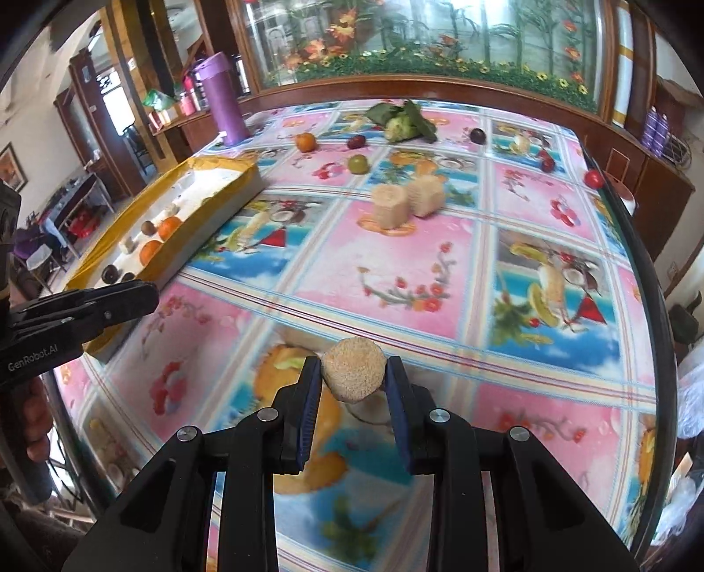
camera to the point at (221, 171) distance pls 337 millimeters
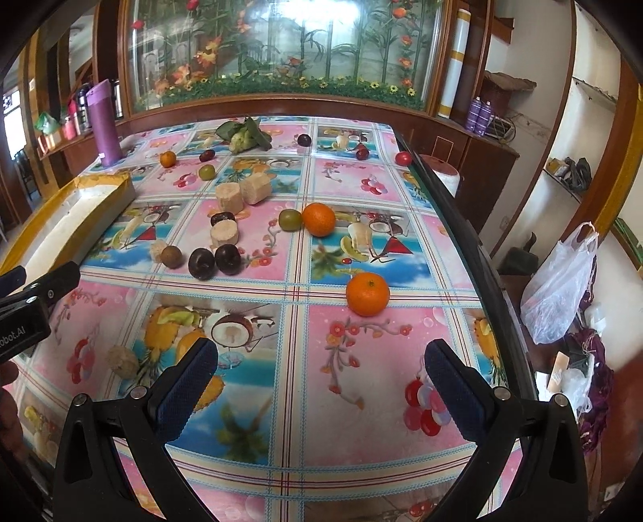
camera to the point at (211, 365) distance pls 96 millimeters
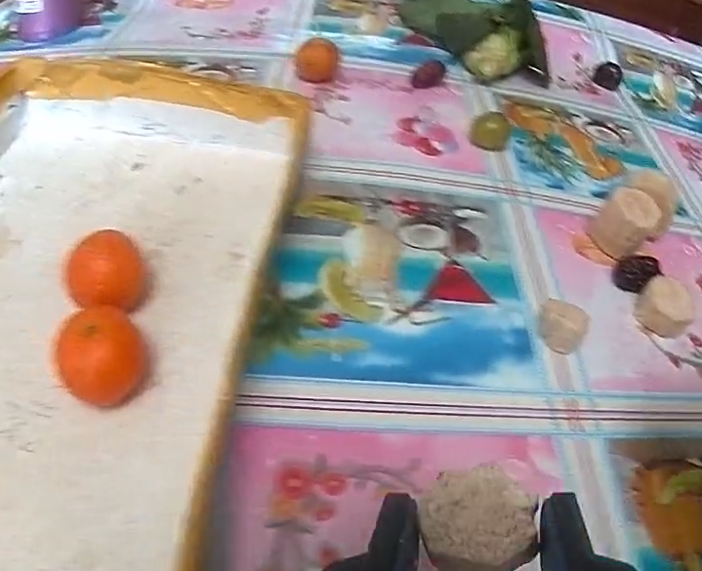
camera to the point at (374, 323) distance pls 251 millimeters
